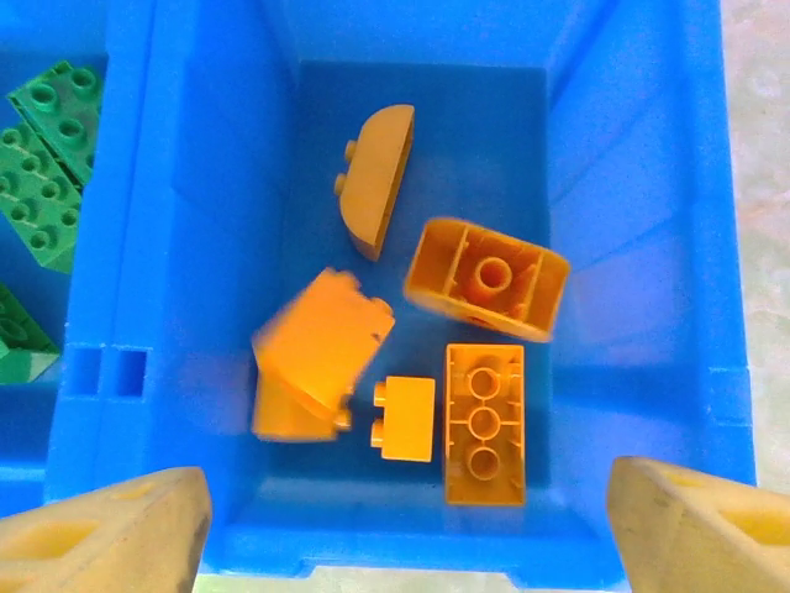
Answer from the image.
Q1. Does nudging the orange lego at <482, 277> on its right side, as the camera sees it, move it farther or closer, relative to the green lego at <40, 200>?
A1. closer

Q2. To pan the camera from the orange lego at <482, 277> toward the green lego at <40, 200>, which way should it turn, right or left?
A2. left

Q3. Stitching this image onto the left end of a panorama, would the blue tray at <572, 117> sit nearer the stitch line than the far edge?
A3. yes

Q4. If the blue tray at <572, 117> slid sideways at a constant speed, which way, left or right, would get it out of the photo sooner?
A4. right

